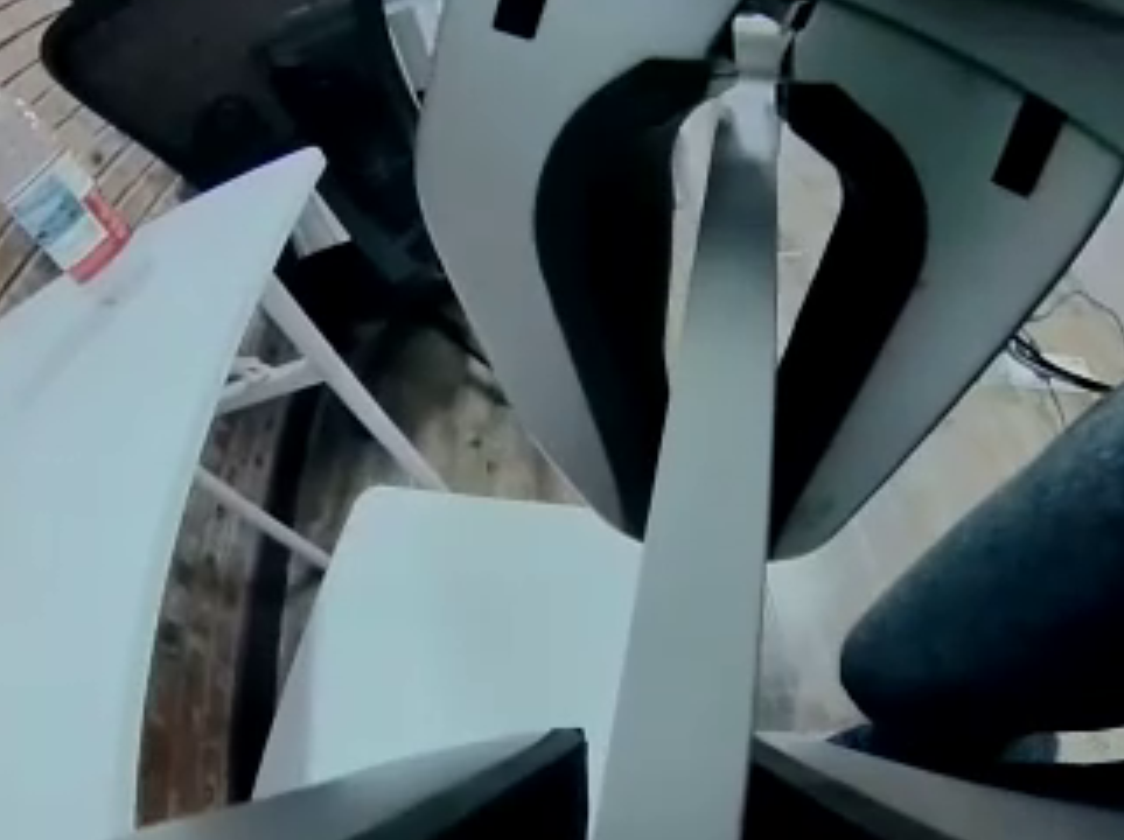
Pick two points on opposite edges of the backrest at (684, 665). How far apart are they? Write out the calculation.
Actual size ≈ 1.8 cm
Opposite edges: (625, 657), (753, 676)
Apparent size = √((753 − 625)² + (676 − 657)²) = 129 px
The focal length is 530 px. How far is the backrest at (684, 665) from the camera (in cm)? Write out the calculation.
Depth = focal length × actual size ÷ apparent size = 530 × 1.8 ÷ 129 = 7.4 cm
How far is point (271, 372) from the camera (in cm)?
57.3
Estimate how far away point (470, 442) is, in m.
1.148
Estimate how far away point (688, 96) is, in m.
0.073
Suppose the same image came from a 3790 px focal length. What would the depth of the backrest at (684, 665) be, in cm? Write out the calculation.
Depth = focal length × actual size ÷ apparent size = 3790 × 1.8 ÷ 129 = 52.9 cm
